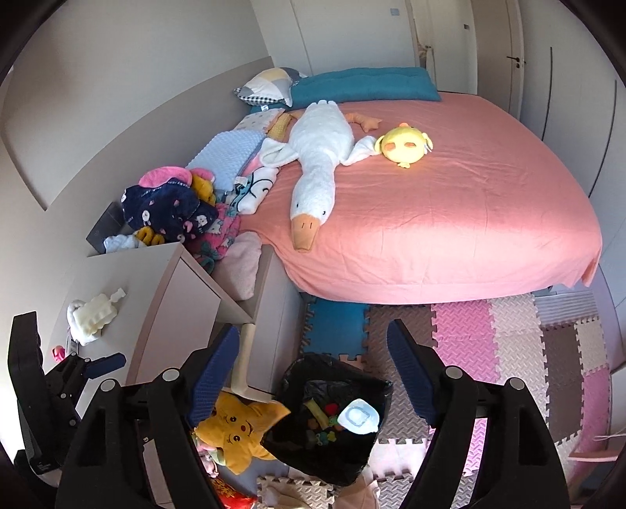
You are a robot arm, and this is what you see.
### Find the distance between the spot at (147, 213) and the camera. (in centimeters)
Somewhere near 56.7 cm.

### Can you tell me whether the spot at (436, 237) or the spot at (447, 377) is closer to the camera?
It looks like the spot at (447, 377) is nearer.

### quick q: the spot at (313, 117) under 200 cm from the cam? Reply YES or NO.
YES

